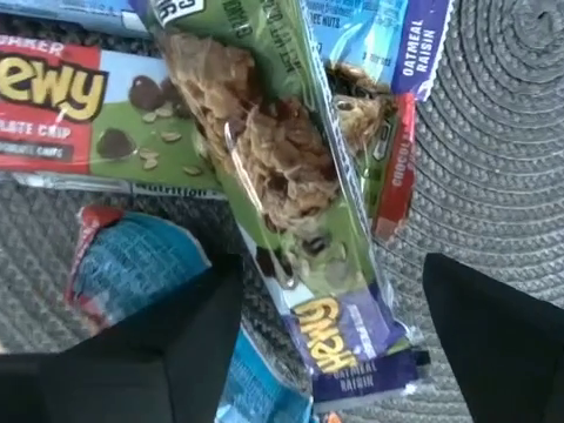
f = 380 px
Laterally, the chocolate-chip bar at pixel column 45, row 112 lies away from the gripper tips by 2.5 in to the left.
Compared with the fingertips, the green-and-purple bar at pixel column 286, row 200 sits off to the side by 0.6 in to the left.
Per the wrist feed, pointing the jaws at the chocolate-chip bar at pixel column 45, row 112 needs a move up.
